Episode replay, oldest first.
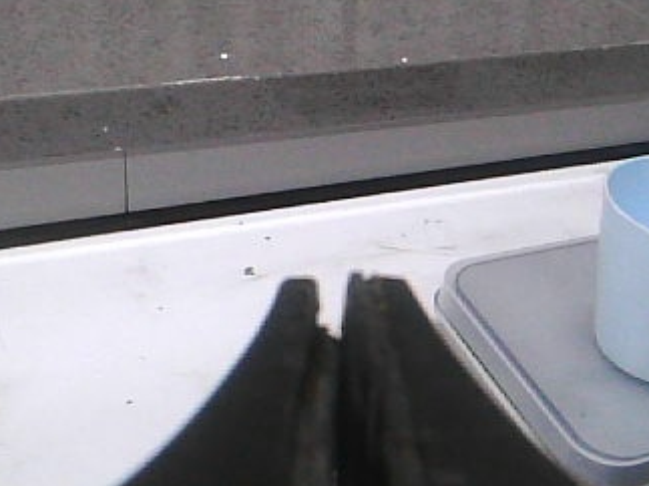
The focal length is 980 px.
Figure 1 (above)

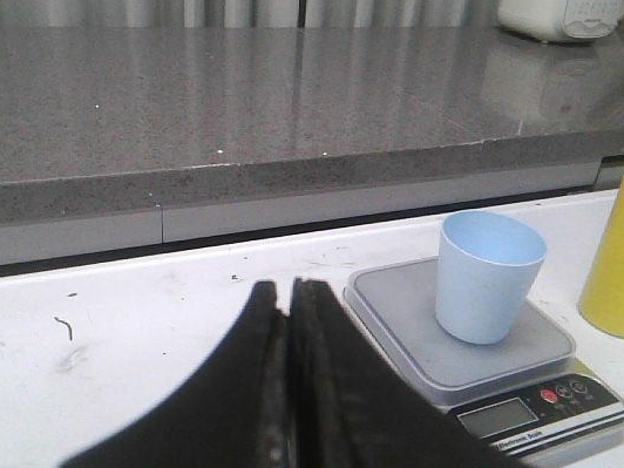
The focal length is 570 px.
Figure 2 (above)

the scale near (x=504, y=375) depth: 43.3 centimeters
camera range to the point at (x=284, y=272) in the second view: 57.8 centimeters
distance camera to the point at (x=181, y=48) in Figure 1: 59.0 centimeters
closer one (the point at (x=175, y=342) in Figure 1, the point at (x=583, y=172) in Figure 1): the point at (x=175, y=342) in Figure 1
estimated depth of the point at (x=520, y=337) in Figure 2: 46.8 centimeters
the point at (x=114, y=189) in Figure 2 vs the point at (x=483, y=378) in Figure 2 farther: the point at (x=114, y=189) in Figure 2
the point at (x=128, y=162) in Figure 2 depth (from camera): 54.8 centimeters
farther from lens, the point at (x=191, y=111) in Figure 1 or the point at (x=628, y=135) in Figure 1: the point at (x=628, y=135) in Figure 1
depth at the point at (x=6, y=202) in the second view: 50.2 centimeters
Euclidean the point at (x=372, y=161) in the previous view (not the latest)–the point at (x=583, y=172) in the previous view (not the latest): 16.1 centimeters
